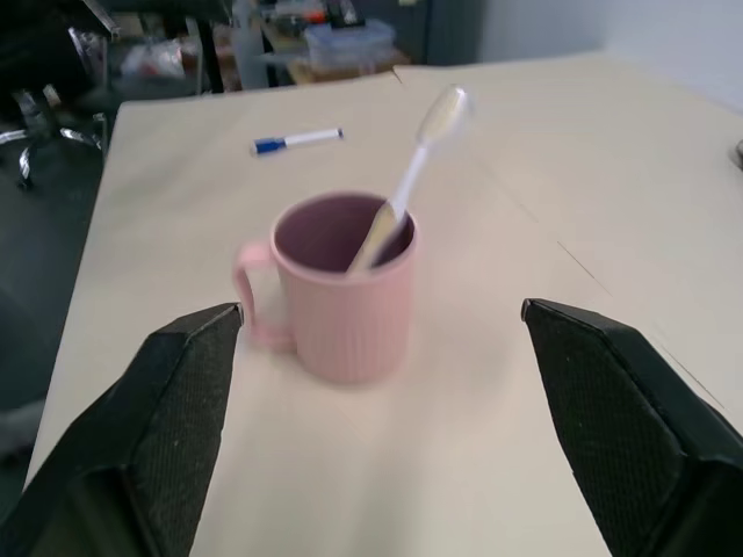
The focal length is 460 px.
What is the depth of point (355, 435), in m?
0.27
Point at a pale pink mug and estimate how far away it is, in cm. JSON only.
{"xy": [350, 322], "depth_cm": 24.3}
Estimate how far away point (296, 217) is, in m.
0.26
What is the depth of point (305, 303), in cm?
23.9
